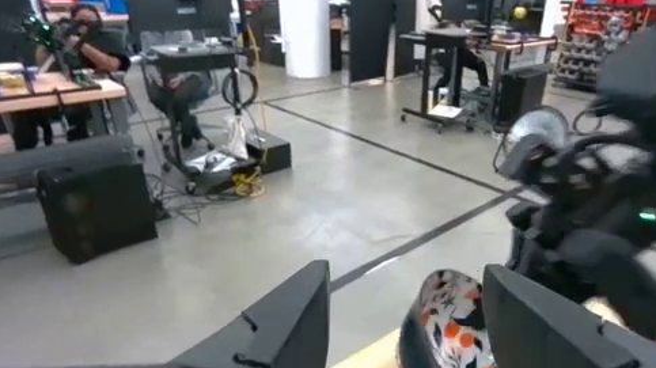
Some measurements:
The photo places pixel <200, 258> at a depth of 2.62 metres.
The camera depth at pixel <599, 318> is 0.07 metres.
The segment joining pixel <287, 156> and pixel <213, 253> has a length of 1.36 metres.
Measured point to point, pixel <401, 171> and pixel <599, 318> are 3.74 metres apart.
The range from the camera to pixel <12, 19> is 2.91 metres.
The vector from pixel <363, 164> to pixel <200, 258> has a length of 1.76 metres.
